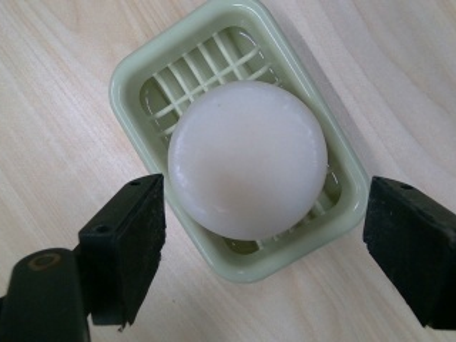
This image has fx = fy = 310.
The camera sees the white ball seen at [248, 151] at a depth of 4.8 inches.
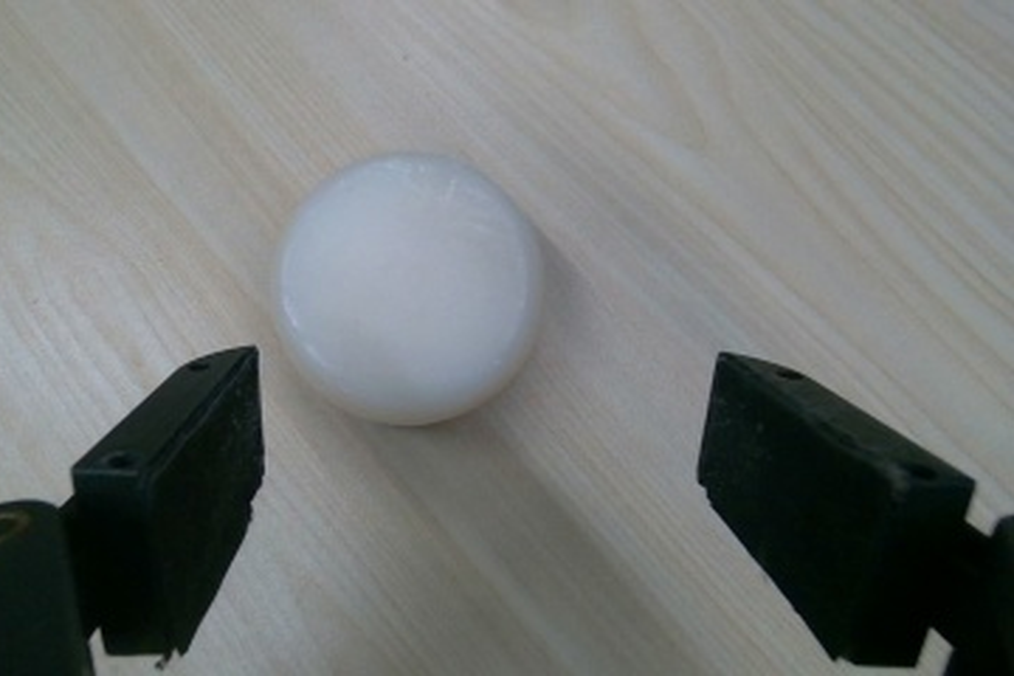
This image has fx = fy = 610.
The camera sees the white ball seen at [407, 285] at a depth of 5.5 inches.
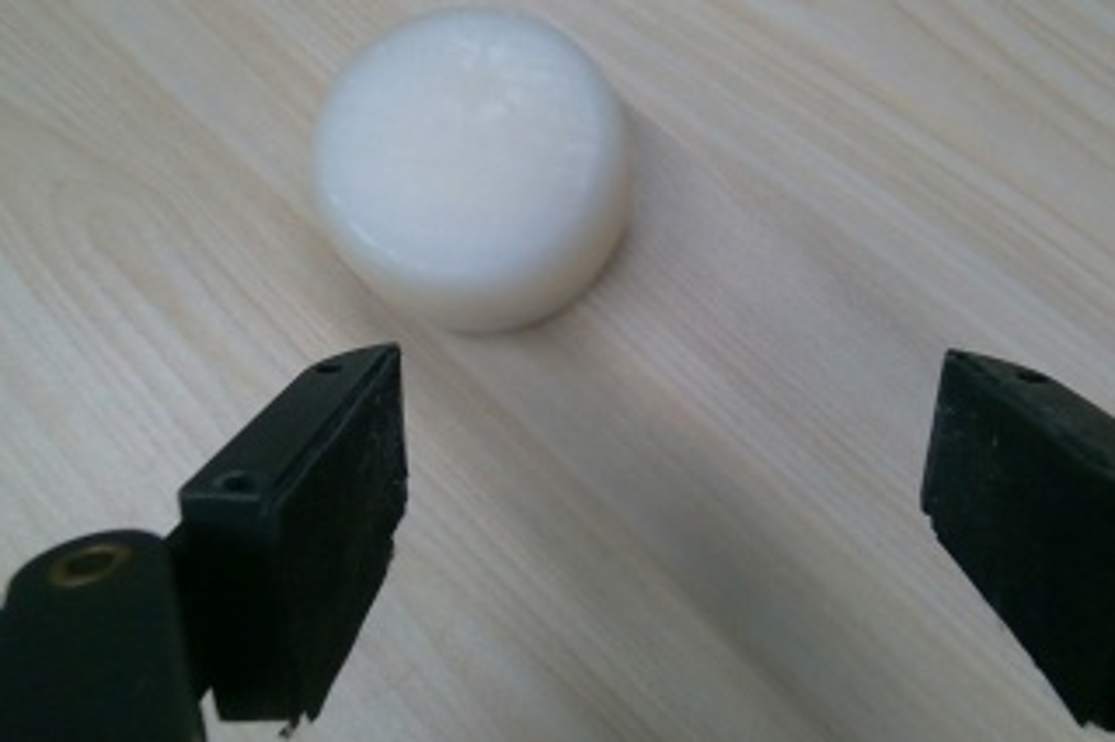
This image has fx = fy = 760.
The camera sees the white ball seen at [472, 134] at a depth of 5.9 inches.
